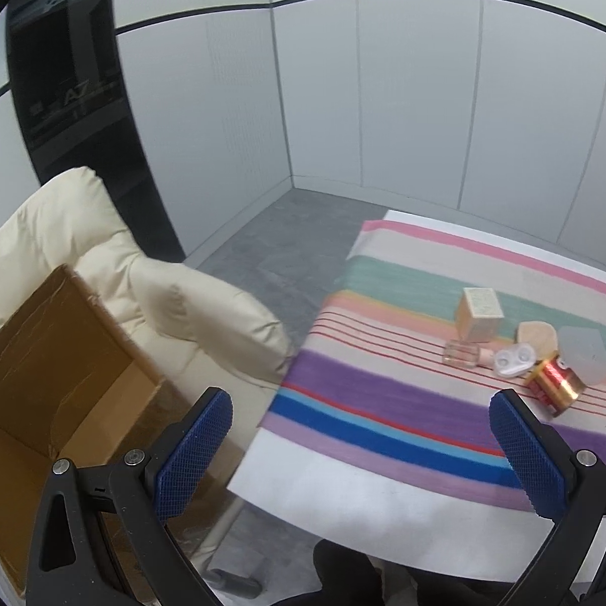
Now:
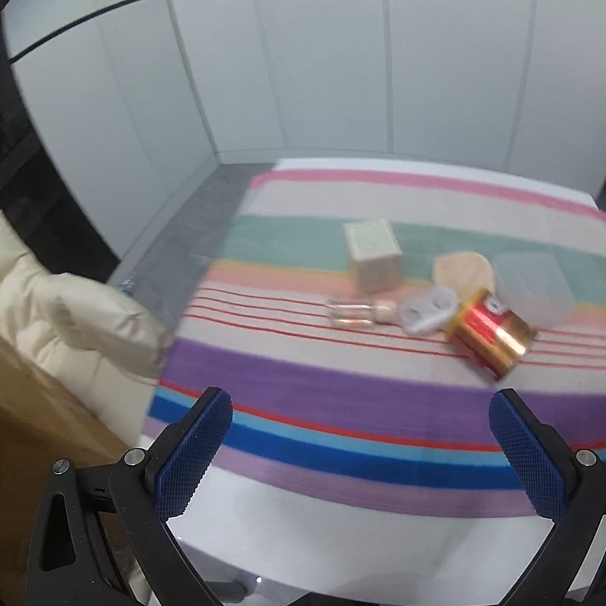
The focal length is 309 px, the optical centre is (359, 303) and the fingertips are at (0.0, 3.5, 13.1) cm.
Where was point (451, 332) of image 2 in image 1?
[529, 379]
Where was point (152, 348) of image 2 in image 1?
[282, 355]
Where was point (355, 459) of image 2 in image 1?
[457, 462]
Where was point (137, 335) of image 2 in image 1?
[270, 341]
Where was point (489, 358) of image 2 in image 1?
[554, 400]
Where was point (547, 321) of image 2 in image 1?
[590, 380]
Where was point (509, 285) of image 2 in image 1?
[568, 350]
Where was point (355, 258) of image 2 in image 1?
[472, 316]
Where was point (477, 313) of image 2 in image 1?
[550, 367]
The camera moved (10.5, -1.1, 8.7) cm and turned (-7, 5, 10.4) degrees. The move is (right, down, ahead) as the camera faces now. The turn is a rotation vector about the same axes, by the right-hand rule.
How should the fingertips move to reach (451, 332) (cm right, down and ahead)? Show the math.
Same point in image 1: (529, 379)
Lens distortion: too large to triangulate
Depth by eye ~ 24.3 cm
Right of the camera ~ 7.5 cm
Down from the camera ~ 2.4 cm
From the fingertips = (right, down, depth) - fingertips = (7.5, 2.4, 24.3) - (0.0, 3.5, 13.1) = (7.5, -1.1, 11.2) cm
Between the fingers? no
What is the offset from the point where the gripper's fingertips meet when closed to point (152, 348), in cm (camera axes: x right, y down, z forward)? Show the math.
Same point in image 1: (282, 355)
Lens distortion: too large to triangulate
Depth by eye ~ 27.6 cm
Right of the camera ~ -22.3 cm
Down from the camera ~ 4.8 cm
From the fingertips = (right, down, depth) - fingertips = (-22.3, 4.8, 27.6) - (0.0, 3.5, 13.1) = (-22.3, 1.3, 14.5) cm
Between the fingers? no
